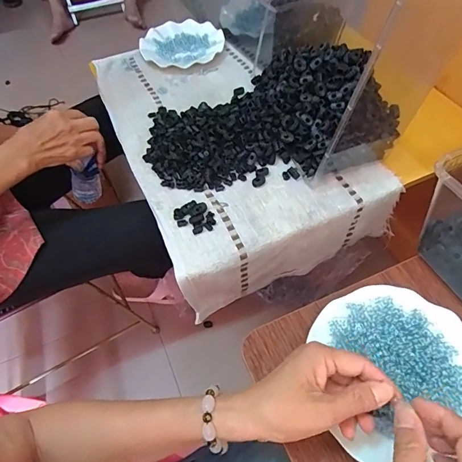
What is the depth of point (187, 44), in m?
0.834
